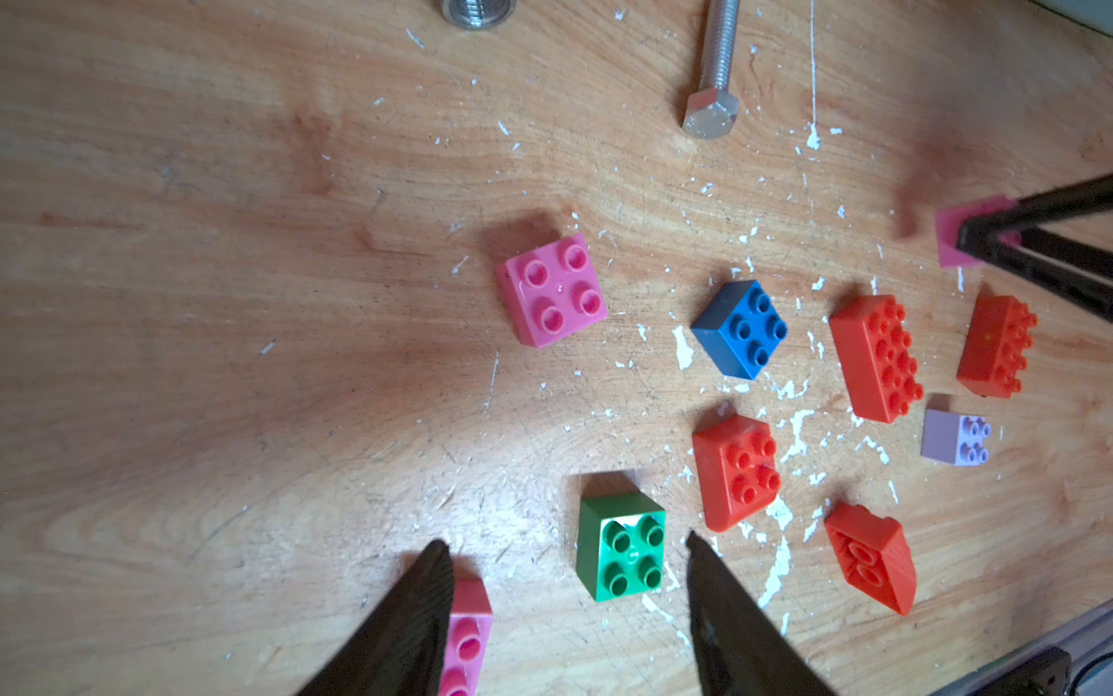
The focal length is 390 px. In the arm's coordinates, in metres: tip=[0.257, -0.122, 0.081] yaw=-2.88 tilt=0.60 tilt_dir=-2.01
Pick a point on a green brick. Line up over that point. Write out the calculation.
Green brick: pixel (621, 546)
Where the gripper would land: (495, 470)
Gap right in the image ≈ 0.045 m
Gap up in the image ≈ -0.028 m
Image right, in the arm's axes = (cos(yaw), sin(yaw)) = (cos(-2.88), sin(-2.88)) = (-0.966, -0.259)
Image up, in the arm's axes = (-sin(yaw), cos(yaw)) = (0.259, -0.966)
Move = gap right × image right + gap up × image up = 0.045 × (-0.966, -0.259) + (-0.028) × (0.259, -0.966) = (-0.051, 0.015) m
Target = tip + move = (0.257, -0.122) + (-0.051, 0.015) = (0.206, -0.107) m
Distance to move = √((-0.051)² + 0.015²) = 0.053 m
Lined up before moving (within 0.02 m)? 0.053 ≥ 0.02, so no
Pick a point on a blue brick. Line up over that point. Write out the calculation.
Blue brick: pixel (740, 329)
Where the gripper would land: (495, 470)
Gap right in the image ≈ 0.109 m
Gap up in the image ≈ 0.053 m
Image right, in the arm's axes = (cos(yaw), sin(yaw)) = (cos(-2.88), sin(-2.88)) = (-0.966, -0.259)
Image up, in the arm's axes = (-sin(yaw), cos(yaw)) = (0.259, -0.966)
Move = gap right × image right + gap up × image up = 0.109 × (-0.966, -0.259) + 0.053 × (0.259, -0.966) = (-0.092, -0.079) m
Target = tip + move = (0.257, -0.122) + (-0.092, -0.079) = (0.165, -0.201) m
Distance to move = √((-0.092)² + (-0.079)²) = 0.121 m
Lined up before moving (within 0.02 m)? 0.121 ≥ 0.02, so no
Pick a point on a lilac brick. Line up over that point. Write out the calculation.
Lilac brick: pixel (955, 436)
Where the gripper would land: (495, 470)
Gap right in the image ≈ 0.305 m
Gap up in the image ≈ -0.014 m (as if seen from straight overhead; perspective puts the point's pixel above the landing spot)
Image right, in the arm's axes = (cos(yaw), sin(yaw)) = (cos(-2.88), sin(-2.88)) = (-0.966, -0.259)
Image up, in the arm's axes = (-sin(yaw), cos(yaw)) = (0.259, -0.966)
Move = gap right × image right + gap up × image up = 0.305 × (-0.966, -0.259) + (-0.014) × (0.259, -0.966) = (-0.298, -0.065) m
Target = tip + move = (0.257, -0.122) + (-0.298, -0.065) = (-0.041, -0.187) m
Distance to move = √((-0.298)² + (-0.065)²) = 0.305 m
Lined up before moving (within 0.02 m)? 0.305 ≥ 0.02, so no
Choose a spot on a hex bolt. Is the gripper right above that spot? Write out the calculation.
Hex bolt: pixel (714, 79)
Where the gripper would land: (495, 470)
Gap right in the image ≈ 0.095 m
Gap up in the image ≈ 0.156 m
Image right, in the arm's axes = (cos(yaw), sin(yaw)) = (cos(-2.88), sin(-2.88)) = (-0.966, -0.259)
Image up, in the arm's axes = (-sin(yaw), cos(yaw)) = (0.259, -0.966)
Move = gap right × image right + gap up × image up = 0.095 × (-0.966, -0.259) + 0.156 × (0.259, -0.966) = (-0.051, -0.175) m
Target = tip + move = (0.257, -0.122) + (-0.051, -0.175) = (0.206, -0.297) m
Distance to move = √((-0.051)² + (-0.175)²) = 0.182 m
Lined up (within 0.02 m)? 0.182 ≥ 0.02, so no
